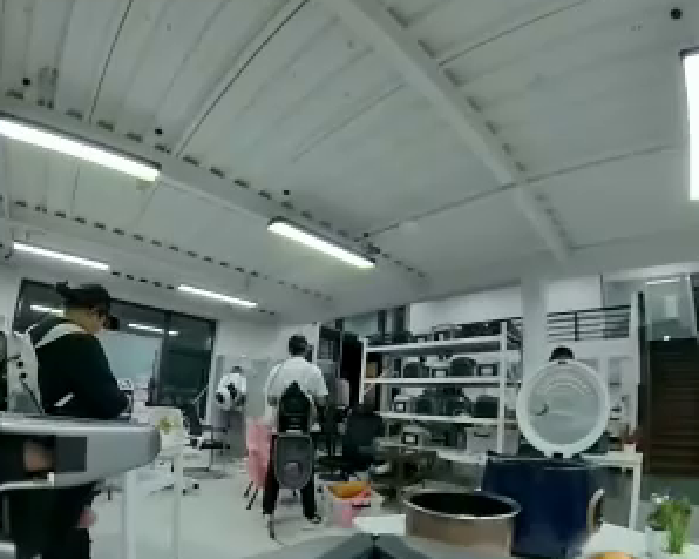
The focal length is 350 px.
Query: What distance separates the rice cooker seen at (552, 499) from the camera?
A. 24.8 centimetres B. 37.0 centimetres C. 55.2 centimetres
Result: C
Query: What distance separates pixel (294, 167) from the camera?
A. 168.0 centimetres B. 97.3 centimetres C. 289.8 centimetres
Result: C
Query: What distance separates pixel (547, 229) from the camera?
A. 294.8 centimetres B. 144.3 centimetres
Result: A
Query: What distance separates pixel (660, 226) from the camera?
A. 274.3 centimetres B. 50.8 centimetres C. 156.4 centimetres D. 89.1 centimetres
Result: A
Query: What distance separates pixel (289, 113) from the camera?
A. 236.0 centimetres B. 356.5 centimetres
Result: A
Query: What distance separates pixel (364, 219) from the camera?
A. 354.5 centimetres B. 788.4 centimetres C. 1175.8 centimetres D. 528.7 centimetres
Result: A
